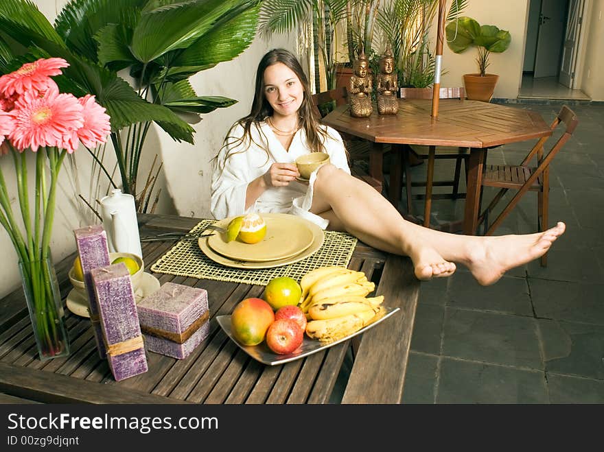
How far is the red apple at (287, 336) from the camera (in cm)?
113.0
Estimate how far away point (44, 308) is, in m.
1.163
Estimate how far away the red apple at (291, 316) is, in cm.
119.6
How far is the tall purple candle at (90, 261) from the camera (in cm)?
112.0
